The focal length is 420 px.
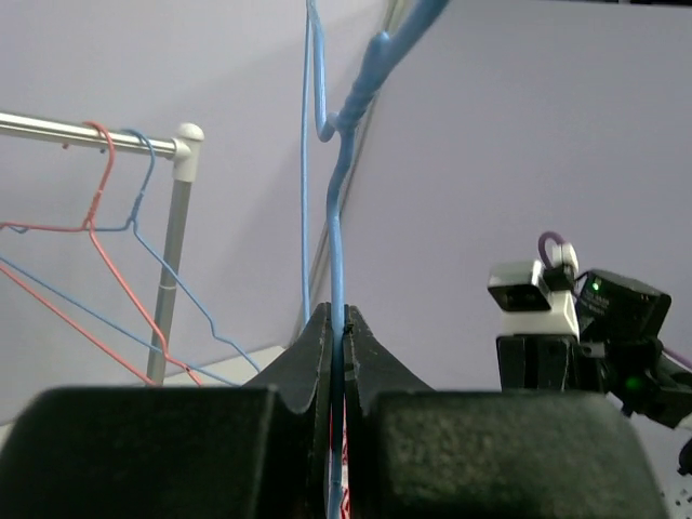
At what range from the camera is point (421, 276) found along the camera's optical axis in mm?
988

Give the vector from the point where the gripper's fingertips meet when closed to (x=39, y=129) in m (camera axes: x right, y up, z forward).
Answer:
(-0.260, 0.133, 0.205)

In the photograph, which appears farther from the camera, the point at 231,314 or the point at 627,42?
the point at 231,314

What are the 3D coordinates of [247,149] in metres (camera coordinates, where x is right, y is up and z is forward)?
(-0.197, 0.222, 0.823)

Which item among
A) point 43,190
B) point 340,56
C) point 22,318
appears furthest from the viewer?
point 340,56

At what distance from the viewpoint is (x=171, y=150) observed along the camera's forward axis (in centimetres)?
45.6

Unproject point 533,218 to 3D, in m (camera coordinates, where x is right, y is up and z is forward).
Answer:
(0.369, 0.088, 0.832)

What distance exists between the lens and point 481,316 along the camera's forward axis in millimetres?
907

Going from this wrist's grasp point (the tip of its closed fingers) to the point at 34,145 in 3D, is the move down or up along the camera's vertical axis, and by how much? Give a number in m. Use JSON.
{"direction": "up", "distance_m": 0.175}

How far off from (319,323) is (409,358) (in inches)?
36.71

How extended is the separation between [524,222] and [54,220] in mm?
818

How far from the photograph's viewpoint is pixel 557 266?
12.66 inches

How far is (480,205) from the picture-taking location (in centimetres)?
89.3

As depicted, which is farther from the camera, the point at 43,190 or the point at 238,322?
the point at 238,322

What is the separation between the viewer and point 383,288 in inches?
41.41

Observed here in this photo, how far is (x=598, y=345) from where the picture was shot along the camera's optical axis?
1.036 ft

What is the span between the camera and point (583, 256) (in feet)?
2.572

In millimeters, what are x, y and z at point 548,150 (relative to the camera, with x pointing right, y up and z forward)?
(387, 217, 806)

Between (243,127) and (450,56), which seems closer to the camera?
(243,127)

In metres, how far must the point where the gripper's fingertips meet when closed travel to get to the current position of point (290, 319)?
1.042

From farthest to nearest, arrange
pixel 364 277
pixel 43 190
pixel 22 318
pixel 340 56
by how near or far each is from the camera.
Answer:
pixel 364 277, pixel 340 56, pixel 22 318, pixel 43 190

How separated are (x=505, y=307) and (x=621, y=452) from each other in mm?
332

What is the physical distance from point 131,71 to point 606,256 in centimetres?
84.3

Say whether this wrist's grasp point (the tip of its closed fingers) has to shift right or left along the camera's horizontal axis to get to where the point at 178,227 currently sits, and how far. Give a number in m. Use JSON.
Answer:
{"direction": "left", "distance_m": 0.200}

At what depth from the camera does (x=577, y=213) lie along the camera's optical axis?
784mm

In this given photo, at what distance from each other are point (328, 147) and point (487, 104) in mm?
360

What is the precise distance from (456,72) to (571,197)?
35.7 centimetres
